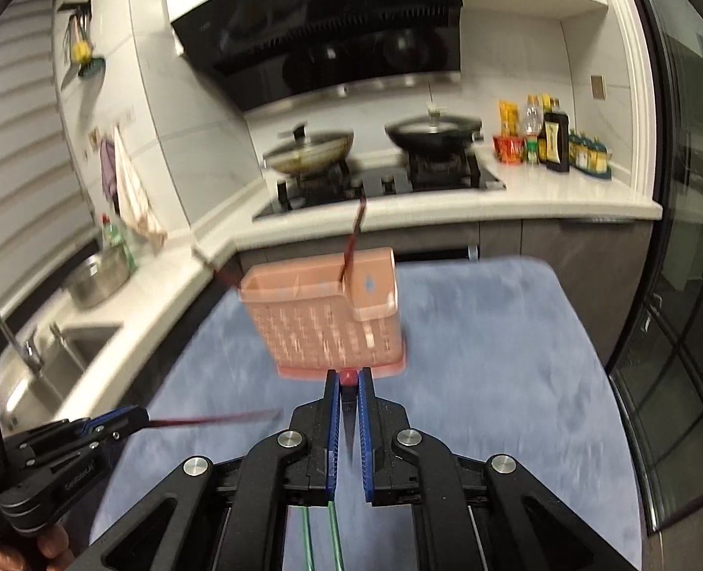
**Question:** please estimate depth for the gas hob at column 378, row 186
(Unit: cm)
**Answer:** around 91.0 centimetres

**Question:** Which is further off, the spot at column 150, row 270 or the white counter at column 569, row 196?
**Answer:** the spot at column 150, row 270

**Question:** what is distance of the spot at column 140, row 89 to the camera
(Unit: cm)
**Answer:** around 58.4 centimetres

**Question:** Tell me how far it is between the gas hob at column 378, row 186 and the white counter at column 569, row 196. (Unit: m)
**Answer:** around 0.573 metres

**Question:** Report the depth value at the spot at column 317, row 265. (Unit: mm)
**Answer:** around 382 millimetres

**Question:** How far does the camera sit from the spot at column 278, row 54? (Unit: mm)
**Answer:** around 829 millimetres

